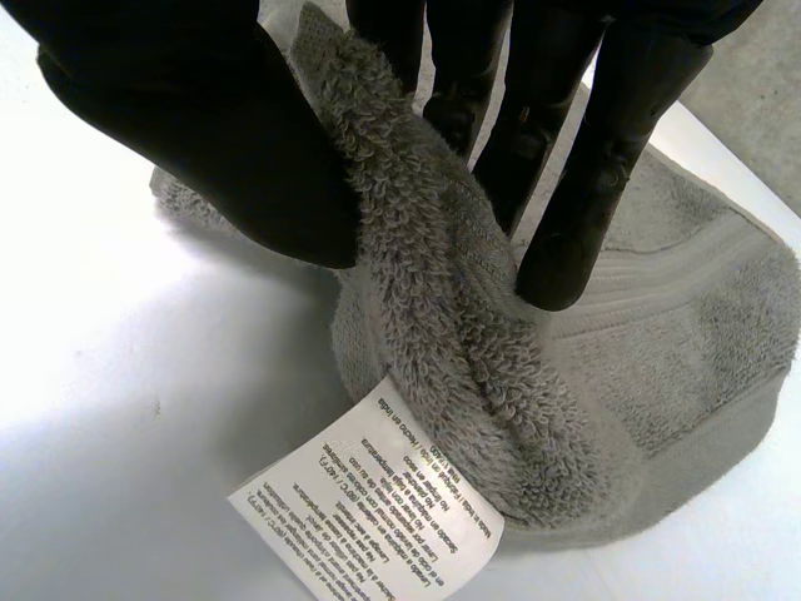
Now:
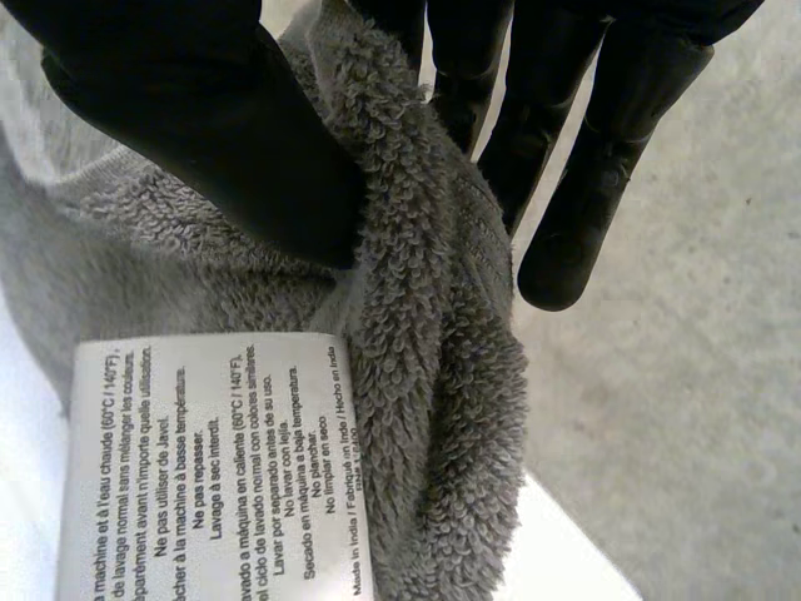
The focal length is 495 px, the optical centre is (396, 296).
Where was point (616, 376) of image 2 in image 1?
out of view
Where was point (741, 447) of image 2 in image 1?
out of view
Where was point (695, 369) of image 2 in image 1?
out of view
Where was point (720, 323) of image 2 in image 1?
out of view
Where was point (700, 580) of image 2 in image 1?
out of view
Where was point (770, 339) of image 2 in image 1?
out of view
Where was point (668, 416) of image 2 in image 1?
out of view
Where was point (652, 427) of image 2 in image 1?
out of view
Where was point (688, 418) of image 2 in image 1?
out of view
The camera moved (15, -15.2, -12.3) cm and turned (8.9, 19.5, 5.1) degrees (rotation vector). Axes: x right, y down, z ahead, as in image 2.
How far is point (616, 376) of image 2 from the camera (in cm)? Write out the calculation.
In image 1: out of view, so can't triangulate
Estimated depth: about 64.2 cm
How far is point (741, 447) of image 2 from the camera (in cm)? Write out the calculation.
In image 1: out of view, so can't triangulate
Estimated depth: about 58.0 cm
